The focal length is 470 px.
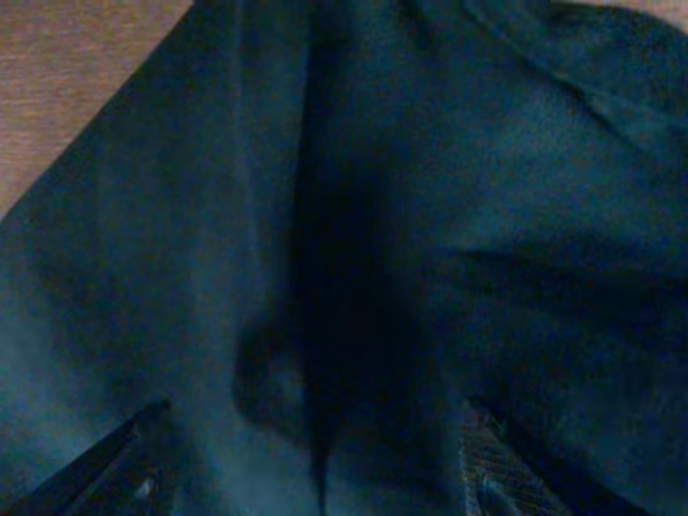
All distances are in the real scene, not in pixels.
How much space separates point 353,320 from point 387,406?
0.02 meters

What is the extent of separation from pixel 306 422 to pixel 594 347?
7.3 cm

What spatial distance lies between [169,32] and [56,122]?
5.3 centimetres

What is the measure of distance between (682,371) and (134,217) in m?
0.15

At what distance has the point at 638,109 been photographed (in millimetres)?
102

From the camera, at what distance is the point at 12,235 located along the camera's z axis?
162mm

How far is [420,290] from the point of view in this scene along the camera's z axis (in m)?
0.12

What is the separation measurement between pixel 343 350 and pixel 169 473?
51mm

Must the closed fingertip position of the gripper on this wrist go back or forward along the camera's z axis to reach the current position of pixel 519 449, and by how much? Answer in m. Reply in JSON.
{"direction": "back", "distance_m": 0.023}

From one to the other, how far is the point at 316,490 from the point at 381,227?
73 millimetres

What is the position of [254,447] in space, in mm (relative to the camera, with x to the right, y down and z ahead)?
(-25, 54, 130)

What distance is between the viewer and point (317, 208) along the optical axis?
0.409 ft

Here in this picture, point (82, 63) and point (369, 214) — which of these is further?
point (82, 63)

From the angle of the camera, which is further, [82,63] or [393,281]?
[82,63]

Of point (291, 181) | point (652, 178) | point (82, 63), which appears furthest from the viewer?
point (82, 63)

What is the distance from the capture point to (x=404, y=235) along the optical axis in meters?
0.12

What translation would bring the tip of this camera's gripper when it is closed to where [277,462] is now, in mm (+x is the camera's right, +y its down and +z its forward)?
(-13, 23, 33)

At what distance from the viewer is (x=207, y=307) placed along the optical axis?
0.14 m

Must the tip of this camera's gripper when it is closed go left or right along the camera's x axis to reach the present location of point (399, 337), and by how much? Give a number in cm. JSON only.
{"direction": "right", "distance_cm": 1.9}

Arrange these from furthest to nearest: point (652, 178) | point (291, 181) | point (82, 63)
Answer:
point (82, 63) > point (291, 181) > point (652, 178)

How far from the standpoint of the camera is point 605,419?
10.4 centimetres

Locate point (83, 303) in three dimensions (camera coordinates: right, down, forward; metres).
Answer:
(-0.088, 0.015, 0.152)

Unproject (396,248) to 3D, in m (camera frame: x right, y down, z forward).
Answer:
(0.013, -0.002, 0.118)

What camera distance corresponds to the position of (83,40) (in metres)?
0.15

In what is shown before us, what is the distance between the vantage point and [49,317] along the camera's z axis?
157 mm

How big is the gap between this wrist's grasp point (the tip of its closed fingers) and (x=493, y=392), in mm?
44

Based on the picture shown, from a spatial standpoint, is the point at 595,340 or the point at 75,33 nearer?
the point at 595,340
